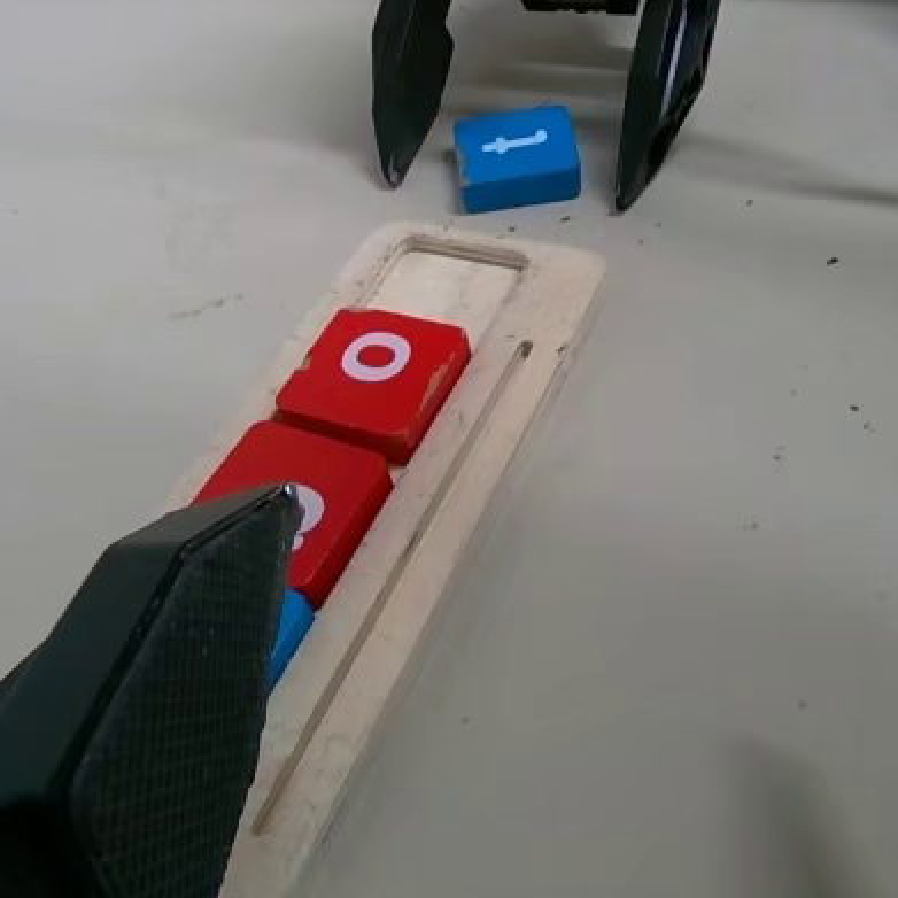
- Which is it in the photo: is the red letter block at x=373, y=386 to the left or to the right of the blue block at x=520, y=157?
= left
- From the blue block at x=520, y=157, which vertical direction in the image leads to the long pale wooden tray at x=524, y=297? Say up or down.
= down
- Keeping the red letter block at x=373, y=386 where it is, which way must the long pale wooden tray at x=524, y=297 be moved to reach it, right or left?
= left
- What vertical direction in the picture is the red letter block at x=373, y=386 from the blue block at x=520, y=157, up or down?
= down
- Is the 0.048 metres finger gap wide enough to fit the blue block at x=520, y=157? Reply YES or NO.
= YES.
